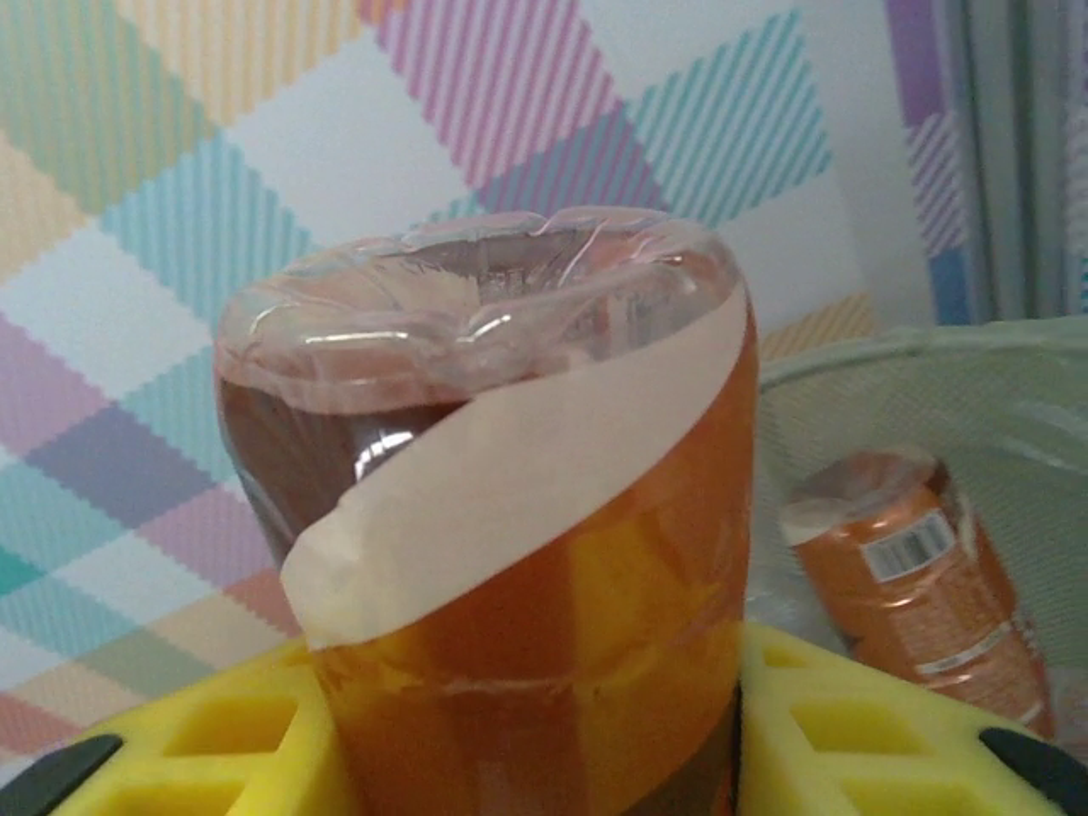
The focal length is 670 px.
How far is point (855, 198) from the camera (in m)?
0.372
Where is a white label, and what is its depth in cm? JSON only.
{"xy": [522, 463], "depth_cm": 6.0}
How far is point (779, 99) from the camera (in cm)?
33.4
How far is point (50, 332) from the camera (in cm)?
37.9
